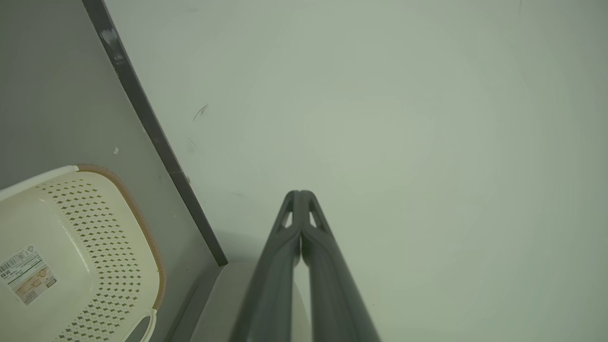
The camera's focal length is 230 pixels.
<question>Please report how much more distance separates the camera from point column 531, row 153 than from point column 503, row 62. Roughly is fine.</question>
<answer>Point column 531, row 153 sits 76mm further back.</answer>
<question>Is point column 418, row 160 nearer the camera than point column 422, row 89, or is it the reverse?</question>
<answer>Going with point column 422, row 89.</answer>
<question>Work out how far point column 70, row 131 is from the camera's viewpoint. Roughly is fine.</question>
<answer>Somewhere near 398mm.</answer>
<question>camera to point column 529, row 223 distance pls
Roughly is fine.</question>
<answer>I'd say 582mm.</answer>
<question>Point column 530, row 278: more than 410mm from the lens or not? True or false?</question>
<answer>true</answer>
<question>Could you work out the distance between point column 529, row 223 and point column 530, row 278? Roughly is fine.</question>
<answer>I get 250mm.</answer>
